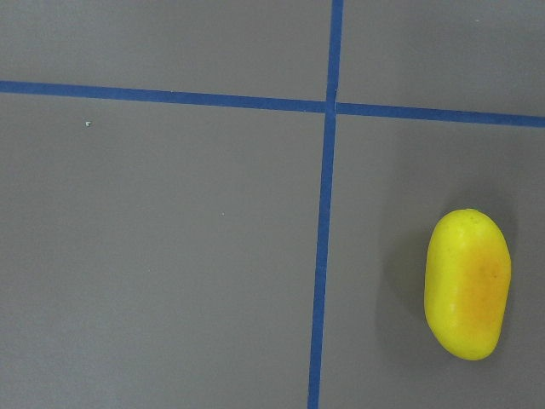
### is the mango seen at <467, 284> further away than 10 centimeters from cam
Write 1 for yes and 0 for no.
1

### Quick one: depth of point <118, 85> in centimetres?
33.9 centimeters.

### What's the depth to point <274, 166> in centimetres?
34.4 centimeters.

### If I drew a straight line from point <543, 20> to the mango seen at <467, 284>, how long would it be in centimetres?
24.4 centimeters.

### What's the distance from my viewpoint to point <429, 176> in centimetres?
34.7 centimeters.

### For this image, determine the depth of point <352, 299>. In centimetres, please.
35.0 centimeters.

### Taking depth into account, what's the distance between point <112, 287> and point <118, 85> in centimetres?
17.4 centimeters.

